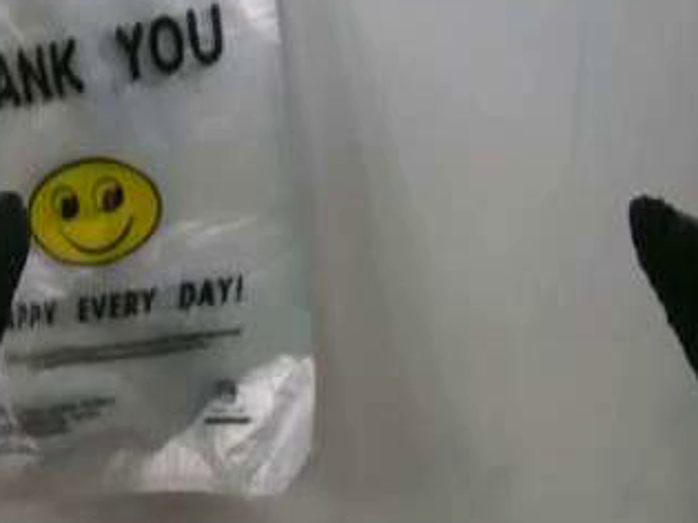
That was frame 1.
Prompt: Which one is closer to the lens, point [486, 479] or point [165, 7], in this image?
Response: That would be point [165, 7].

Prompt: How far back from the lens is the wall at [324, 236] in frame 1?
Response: About 578 millimeters from the camera.

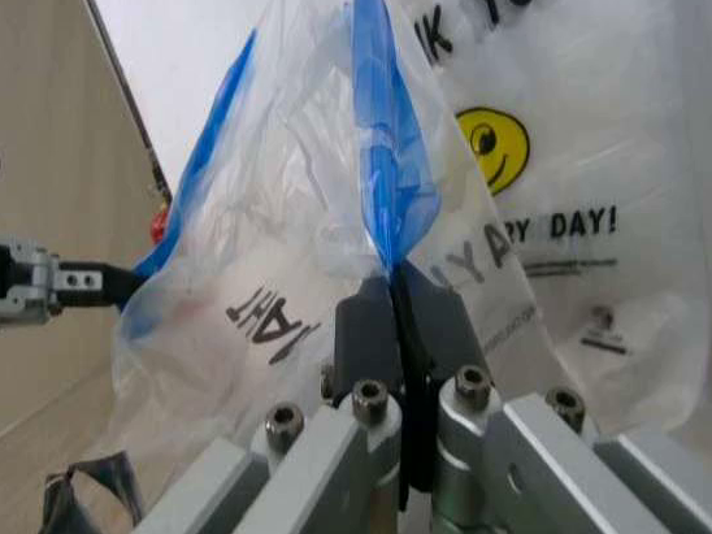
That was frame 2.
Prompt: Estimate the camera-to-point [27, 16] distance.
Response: I'd say 1880 millimeters.

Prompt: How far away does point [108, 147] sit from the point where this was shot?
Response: Point [108, 147] sits about 2114 millimeters away.

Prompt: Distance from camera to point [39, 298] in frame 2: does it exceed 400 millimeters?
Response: no

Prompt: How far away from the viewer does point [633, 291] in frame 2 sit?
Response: About 304 millimeters.

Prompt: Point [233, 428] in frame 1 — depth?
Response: The depth is 536 millimeters.

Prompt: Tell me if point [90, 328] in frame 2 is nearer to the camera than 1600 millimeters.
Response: no

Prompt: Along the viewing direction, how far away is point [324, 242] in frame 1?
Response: Looks like 579 millimeters.

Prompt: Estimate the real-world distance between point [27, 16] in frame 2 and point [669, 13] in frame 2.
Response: roughly 2456 millimeters

